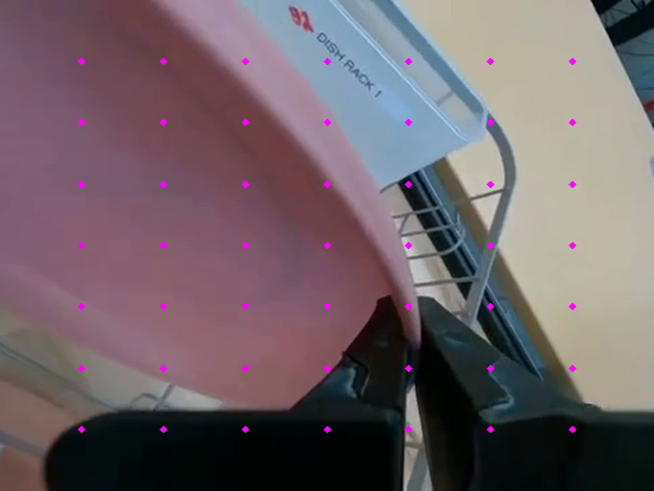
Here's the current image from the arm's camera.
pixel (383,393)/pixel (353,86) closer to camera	pixel (383,393)
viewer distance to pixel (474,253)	47.5 centimetres
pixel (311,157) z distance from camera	7.3 centimetres
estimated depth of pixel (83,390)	27.0 centimetres
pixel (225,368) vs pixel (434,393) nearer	pixel (434,393)
